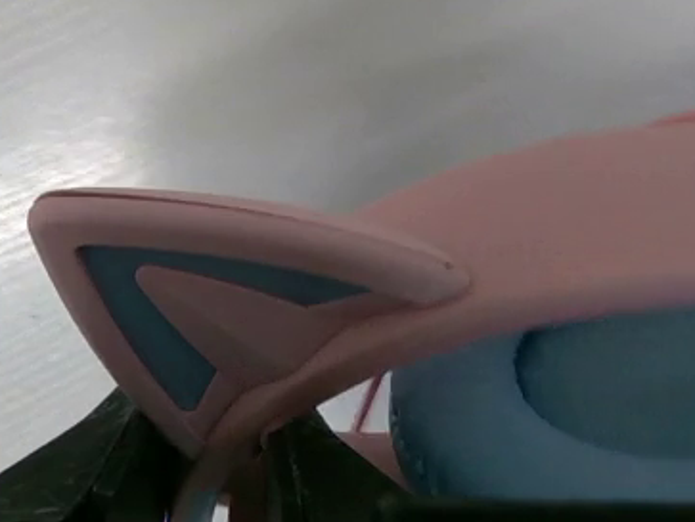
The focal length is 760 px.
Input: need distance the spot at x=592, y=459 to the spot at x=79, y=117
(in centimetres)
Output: Approx. 18.9 centimetres.
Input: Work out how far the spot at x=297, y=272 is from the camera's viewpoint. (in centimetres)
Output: Approx. 9.4 centimetres.
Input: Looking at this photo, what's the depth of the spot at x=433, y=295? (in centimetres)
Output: Approx. 9.6 centimetres.
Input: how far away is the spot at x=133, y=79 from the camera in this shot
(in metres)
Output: Approx. 0.235 metres.
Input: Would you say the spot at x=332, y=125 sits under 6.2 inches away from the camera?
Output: No.
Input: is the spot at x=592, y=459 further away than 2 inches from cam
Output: Yes.
